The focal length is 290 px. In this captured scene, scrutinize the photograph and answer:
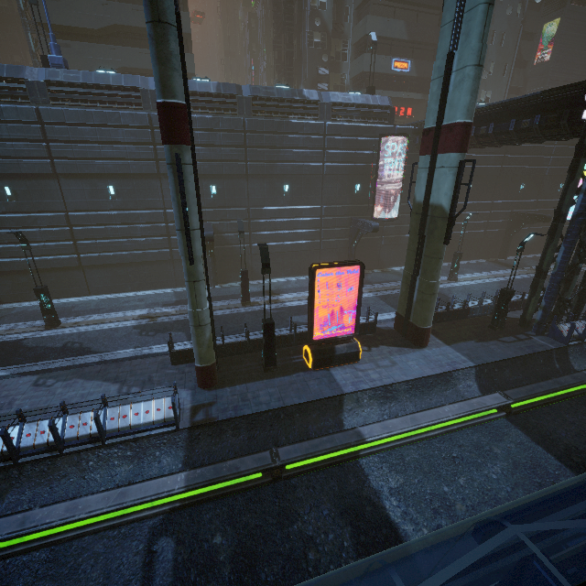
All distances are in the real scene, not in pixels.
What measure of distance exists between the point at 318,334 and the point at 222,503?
8.52m

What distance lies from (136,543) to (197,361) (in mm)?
5531

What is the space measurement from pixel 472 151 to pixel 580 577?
1185 inches

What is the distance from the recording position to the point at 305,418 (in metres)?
11.4

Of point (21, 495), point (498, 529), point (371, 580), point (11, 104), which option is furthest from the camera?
point (11, 104)

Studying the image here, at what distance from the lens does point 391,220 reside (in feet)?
81.1

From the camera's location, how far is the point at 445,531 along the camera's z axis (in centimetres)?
834

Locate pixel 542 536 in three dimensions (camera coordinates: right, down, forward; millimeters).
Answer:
(3632, 3539, 4266)

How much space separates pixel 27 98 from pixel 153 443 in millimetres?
21010

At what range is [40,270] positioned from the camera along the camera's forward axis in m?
20.1

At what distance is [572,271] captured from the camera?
1666 centimetres

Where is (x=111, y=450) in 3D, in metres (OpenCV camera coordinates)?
(-6.05, 5.26, 9.75)

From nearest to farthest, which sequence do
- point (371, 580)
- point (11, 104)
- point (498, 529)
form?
point (498, 529) < point (371, 580) < point (11, 104)

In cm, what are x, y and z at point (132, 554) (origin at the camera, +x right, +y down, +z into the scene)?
(-428, 697, 781)

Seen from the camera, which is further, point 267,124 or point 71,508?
point 267,124

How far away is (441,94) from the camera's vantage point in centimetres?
1177

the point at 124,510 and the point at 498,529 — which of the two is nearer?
the point at 498,529

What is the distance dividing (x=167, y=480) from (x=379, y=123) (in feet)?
88.0

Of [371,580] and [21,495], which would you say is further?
[21,495]

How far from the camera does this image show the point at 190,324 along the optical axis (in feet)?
36.3

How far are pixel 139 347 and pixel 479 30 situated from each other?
766 inches

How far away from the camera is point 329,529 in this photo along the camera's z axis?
8.37 metres

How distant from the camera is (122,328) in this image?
17031mm
